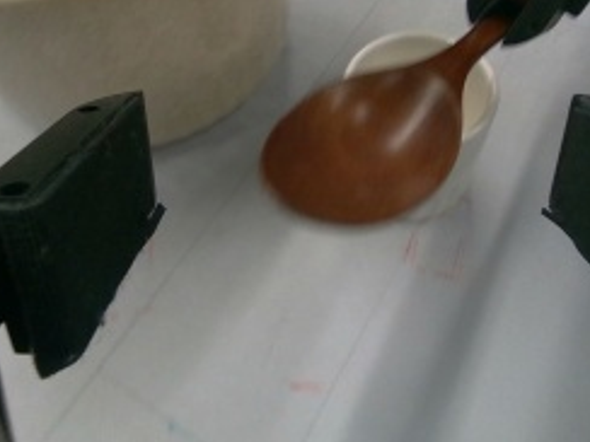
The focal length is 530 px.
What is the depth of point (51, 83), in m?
0.22
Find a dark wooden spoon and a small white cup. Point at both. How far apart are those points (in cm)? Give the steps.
Dark wooden spoon: at (359, 153), depth ≈ 14.7 cm
Small white cup: at (395, 49), depth ≈ 23.3 cm
Offset across the image ≈ 5.4 cm
Depth offset = 23.3 − 14.7 = 8.6 cm
Distance = √(offset across the image² + depth offset²) = √(5.4² + 8.6²) = 10.2 cm
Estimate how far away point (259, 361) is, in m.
0.23
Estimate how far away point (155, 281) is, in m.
0.25
